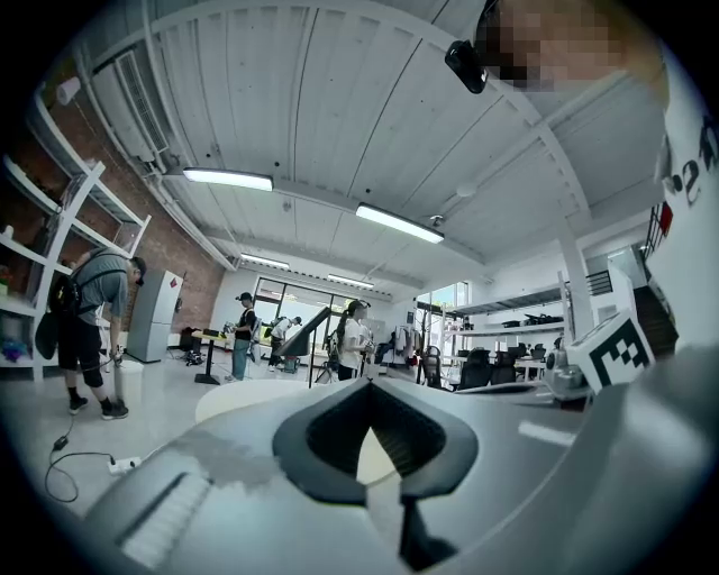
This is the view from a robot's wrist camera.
Q: distance between the lamp at pixel (306, 331) and the spot at (306, 234) (feet)? Round it.

8 feet

Ranking the lamp at pixel (306, 331) and the spot at (320, 299) by distance from the camera, which comes out farther?

the spot at (320, 299)

How much farther off is the spot at (214, 231) than the spot at (393, 176) (feet)? Round it.

4 feet

